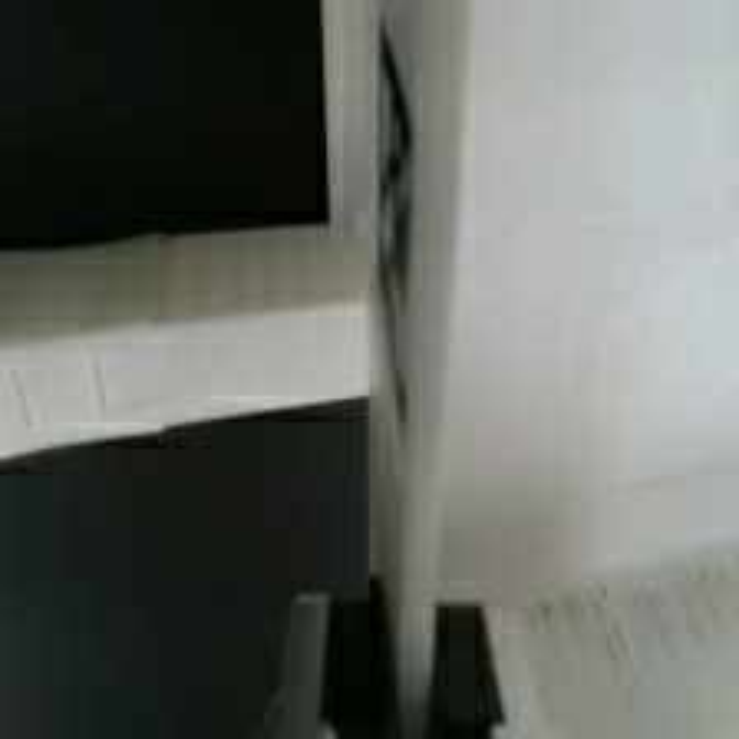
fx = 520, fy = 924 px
<question>How far away from the viewer does pixel [298, 133] sit (centimetres)? Roughly is fine. Say it as you would aloud.</question>
<answer>seventeen centimetres</answer>
<question>How far away from the viewer does pixel [361, 377] sit (centimetres)? Roughly is fine. Say it as you would aloud.</question>
<answer>sixteen centimetres</answer>
<question>How far away from the viewer does pixel [209, 364] sit (centimetres)? Roughly is fine. Say it as you would aloud.</question>
<answer>fifteen centimetres</answer>
<question>How far away from the viewer does pixel [295, 90] sit (centimetres)? Roughly is fine. Say it as you would aloud.</question>
<answer>sixteen centimetres</answer>
<question>How far away from the viewer does pixel [265, 288] sit (centimetres)? Roughly is fine. Say it as you would aloud.</question>
<answer>sixteen centimetres</answer>
<question>How far away from the viewer does pixel [255, 90] sit (centimetres)? Roughly is fine. Say it as you would aloud.</question>
<answer>sixteen centimetres</answer>
<question>What is the depth value of pixel [367, 536] (centimetres)? Roughly is fine. Say it as you would aloud.</question>
<answer>twenty-three centimetres</answer>
<question>how far between pixel [298, 133] and pixel [265, 288]
(Unit: centimetres) Roughly is fine. Say it as you would aloud.</question>
<answer>three centimetres</answer>
